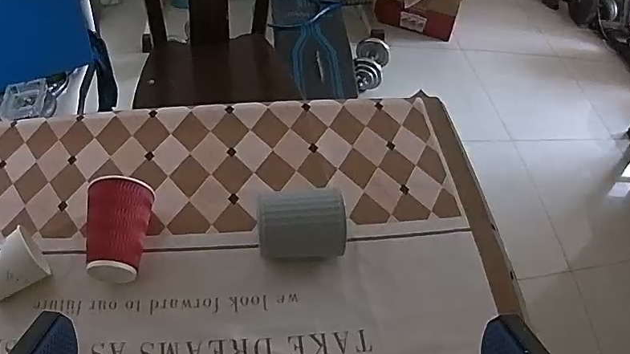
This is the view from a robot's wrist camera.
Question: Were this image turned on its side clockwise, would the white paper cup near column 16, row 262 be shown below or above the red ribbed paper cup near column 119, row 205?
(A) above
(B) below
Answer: (A) above

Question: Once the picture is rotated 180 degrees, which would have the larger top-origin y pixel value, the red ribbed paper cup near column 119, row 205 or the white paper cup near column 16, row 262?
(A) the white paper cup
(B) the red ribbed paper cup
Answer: (B) the red ribbed paper cup

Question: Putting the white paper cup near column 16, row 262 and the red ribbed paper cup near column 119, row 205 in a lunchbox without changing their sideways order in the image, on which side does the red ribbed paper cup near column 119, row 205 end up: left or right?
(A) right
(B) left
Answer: (A) right

